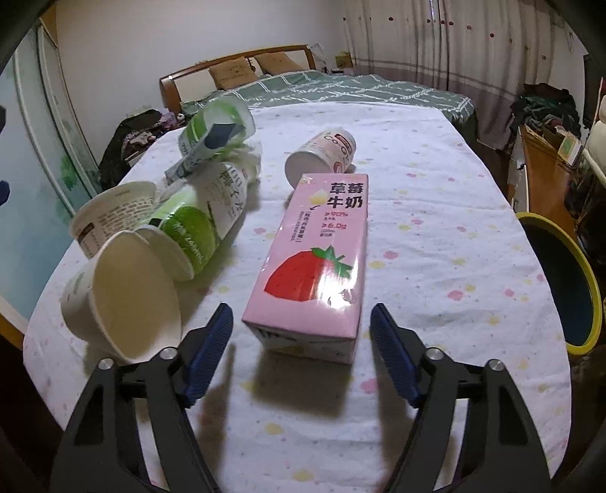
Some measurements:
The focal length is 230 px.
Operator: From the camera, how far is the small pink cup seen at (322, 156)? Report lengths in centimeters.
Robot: Around 17.8 cm.
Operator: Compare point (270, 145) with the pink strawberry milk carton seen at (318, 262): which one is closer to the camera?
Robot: The pink strawberry milk carton seen at (318, 262) is closest.
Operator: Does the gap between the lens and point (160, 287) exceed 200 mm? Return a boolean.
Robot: False
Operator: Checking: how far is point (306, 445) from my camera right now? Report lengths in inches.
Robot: Around 3.2 in.
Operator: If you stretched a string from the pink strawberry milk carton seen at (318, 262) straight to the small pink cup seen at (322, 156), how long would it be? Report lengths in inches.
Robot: It comes to 4.3 in.
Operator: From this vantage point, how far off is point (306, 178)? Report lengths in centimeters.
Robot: That's 16.1 cm.
